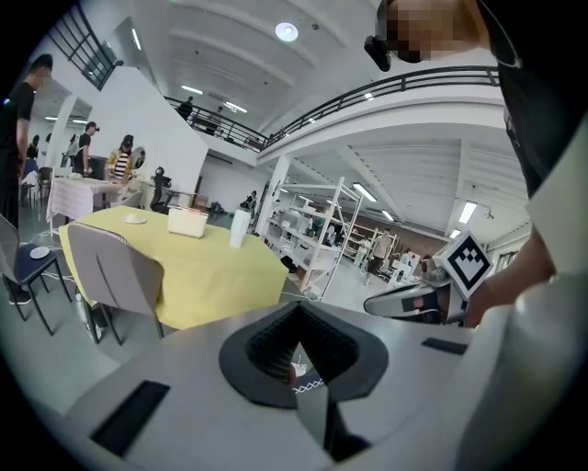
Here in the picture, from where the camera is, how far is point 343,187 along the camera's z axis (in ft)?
5.939

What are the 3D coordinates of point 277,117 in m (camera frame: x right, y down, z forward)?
(-0.798, -5.135, 5.130)

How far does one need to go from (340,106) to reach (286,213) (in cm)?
248.5

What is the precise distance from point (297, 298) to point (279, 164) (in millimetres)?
3061

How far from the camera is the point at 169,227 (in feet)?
1.935

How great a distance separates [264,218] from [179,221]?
286.3 centimetres

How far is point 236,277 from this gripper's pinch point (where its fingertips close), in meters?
0.576

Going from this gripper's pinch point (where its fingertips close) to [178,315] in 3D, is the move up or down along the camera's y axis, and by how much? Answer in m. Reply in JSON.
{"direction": "down", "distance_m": 0.327}

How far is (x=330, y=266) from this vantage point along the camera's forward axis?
7.400 ft

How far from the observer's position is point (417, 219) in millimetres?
4579

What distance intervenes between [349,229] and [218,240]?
192.4cm

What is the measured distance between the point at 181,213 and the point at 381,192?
4364 mm

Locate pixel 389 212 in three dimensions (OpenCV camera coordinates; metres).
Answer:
(3.796, -0.819, 5.001)

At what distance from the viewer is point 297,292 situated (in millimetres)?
1929

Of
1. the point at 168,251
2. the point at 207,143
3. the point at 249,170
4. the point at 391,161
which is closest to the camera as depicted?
the point at 168,251

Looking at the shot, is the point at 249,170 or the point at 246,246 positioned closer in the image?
the point at 246,246

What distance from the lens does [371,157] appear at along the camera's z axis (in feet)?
7.840

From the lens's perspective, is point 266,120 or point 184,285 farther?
point 266,120

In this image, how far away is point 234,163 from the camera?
5.635m

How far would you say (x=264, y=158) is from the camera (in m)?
4.468

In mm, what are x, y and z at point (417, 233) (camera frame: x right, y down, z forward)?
(5025, 44, 4648)

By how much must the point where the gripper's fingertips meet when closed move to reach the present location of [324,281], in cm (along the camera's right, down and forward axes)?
(69.7, 116.1, 311.7)

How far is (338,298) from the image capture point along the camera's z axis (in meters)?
2.620

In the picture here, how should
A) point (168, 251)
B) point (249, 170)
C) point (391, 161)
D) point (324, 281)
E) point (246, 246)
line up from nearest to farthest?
point (168, 251)
point (246, 246)
point (391, 161)
point (324, 281)
point (249, 170)

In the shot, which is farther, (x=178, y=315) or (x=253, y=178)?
(x=253, y=178)

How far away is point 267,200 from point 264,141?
354.4cm

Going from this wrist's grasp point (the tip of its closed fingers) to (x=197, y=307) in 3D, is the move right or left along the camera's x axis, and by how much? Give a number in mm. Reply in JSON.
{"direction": "left", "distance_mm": 460}
